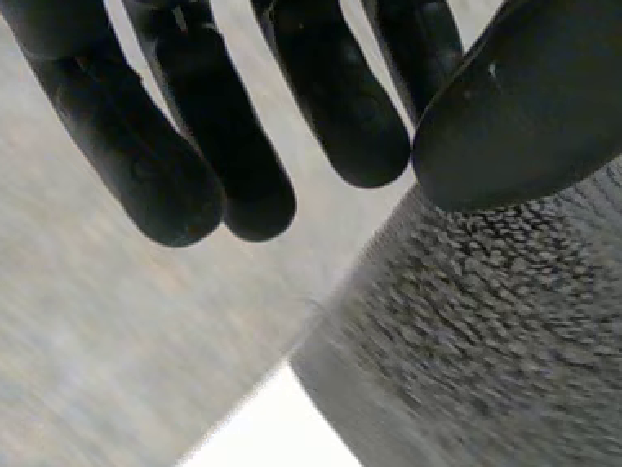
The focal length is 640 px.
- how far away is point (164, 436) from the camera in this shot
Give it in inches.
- 25.4 in.
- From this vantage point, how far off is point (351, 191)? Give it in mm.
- 658 mm.
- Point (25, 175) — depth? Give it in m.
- 0.579 m.
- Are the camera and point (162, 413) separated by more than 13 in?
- Yes.
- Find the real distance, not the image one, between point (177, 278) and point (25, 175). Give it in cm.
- 16.1 cm.
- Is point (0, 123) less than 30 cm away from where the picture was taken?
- No.
